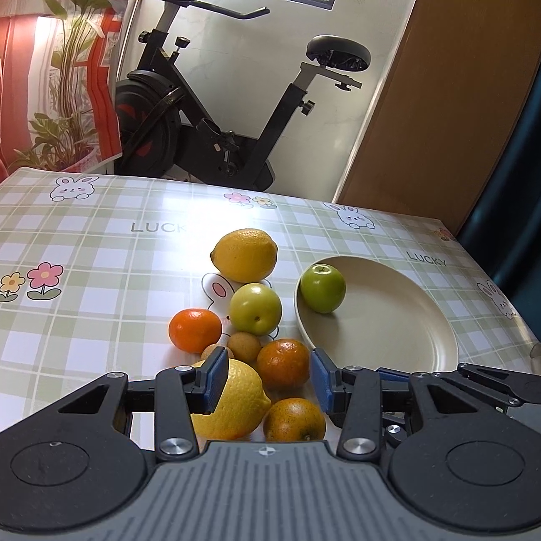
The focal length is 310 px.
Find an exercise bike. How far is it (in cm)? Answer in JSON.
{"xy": [152, 98], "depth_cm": 93.8}
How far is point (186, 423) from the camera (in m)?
0.071
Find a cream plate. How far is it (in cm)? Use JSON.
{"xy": [388, 323], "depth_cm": 32.5}
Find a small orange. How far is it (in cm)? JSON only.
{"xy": [194, 329], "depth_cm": 22.6}
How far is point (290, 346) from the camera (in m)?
0.228
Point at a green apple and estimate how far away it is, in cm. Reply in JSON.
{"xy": [256, 311], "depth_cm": 25.0}
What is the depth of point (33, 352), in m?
0.197
